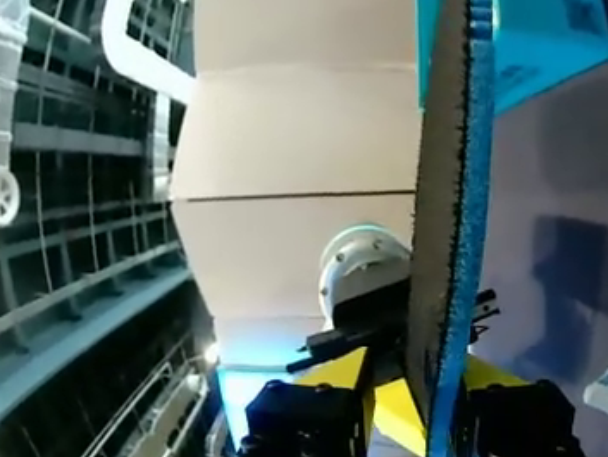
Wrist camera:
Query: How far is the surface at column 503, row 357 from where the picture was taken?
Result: 1.9 feet
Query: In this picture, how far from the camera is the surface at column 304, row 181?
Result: 5.3 feet
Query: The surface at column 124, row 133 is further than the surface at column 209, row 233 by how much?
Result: 13.7 feet
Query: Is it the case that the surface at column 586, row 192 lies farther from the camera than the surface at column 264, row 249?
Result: no
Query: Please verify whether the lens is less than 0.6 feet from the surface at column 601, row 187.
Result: no
